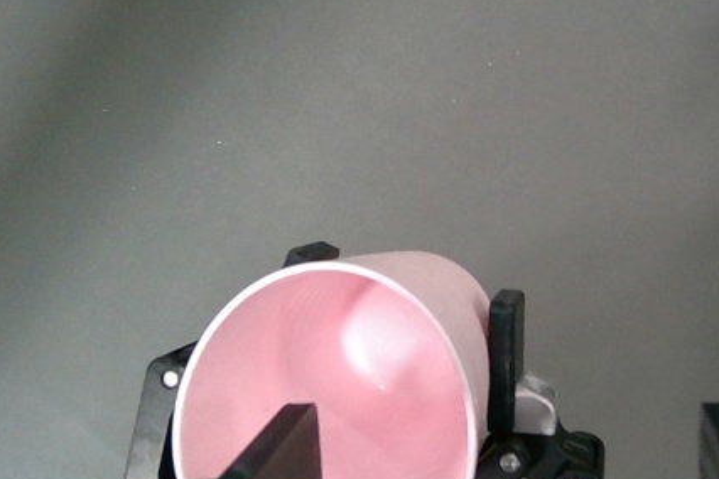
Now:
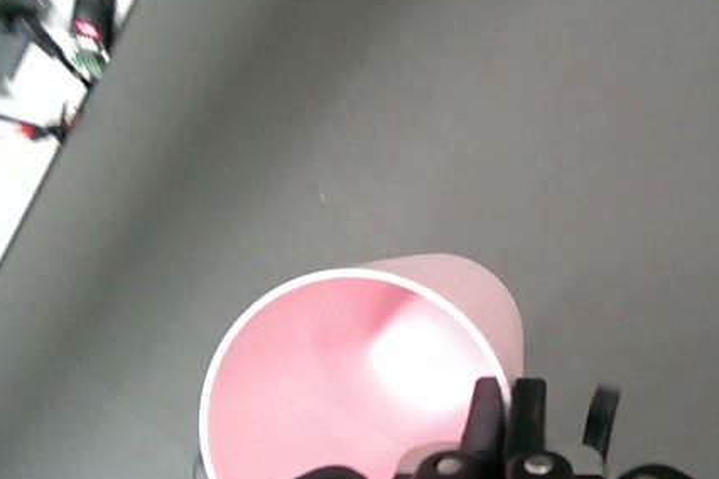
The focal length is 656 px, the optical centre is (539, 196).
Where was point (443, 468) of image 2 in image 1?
on the gripper
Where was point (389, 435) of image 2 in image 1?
[263, 387]
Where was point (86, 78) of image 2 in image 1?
out of view
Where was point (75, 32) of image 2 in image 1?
out of view
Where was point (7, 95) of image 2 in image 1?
out of view
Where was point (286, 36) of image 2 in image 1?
out of view
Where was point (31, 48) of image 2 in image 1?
out of view
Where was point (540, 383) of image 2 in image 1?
on the gripper
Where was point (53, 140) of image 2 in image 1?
out of view
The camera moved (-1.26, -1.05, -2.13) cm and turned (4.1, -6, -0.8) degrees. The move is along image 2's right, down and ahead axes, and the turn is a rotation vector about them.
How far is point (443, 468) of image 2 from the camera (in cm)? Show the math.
Match in image 1: it moves with the camera, so can't triangulate
Depth ≈ 11.9 cm
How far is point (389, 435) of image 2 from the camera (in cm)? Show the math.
Match in image 1: (263, 387)
Lens distortion: small
Corrected for the turn = (263, 387) rotated by (-4.1, 6, 0.8) degrees = (333, 427)
Parallax in x = 333 − 389 = -56 px
Pixels from centre = 333 − 539 = -206 px
Depth = (focal length × move right − pixels from centre × move ahead) ÷ parallax = (656 × (-1.26) − (-206) × (-2.13)) ÷ (-56) = (-826.56 − 438.78) ÷ (-56) = -1265.34 ÷ (-56) = 22.6 cm
